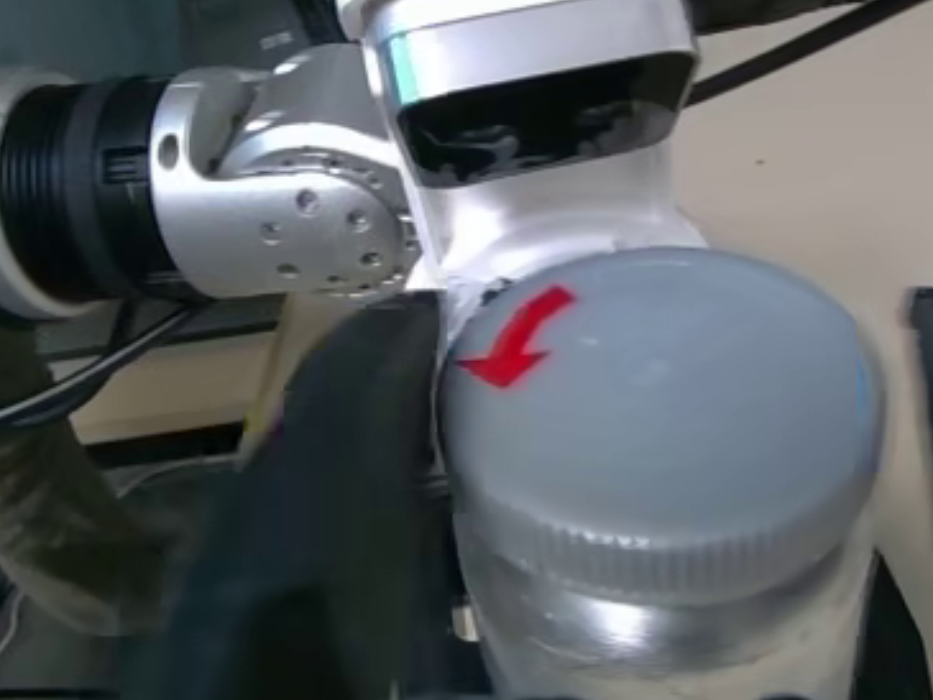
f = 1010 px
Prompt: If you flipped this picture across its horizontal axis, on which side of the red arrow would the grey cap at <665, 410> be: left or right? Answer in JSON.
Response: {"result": "right"}

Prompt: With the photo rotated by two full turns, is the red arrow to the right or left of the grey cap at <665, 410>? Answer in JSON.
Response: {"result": "left"}

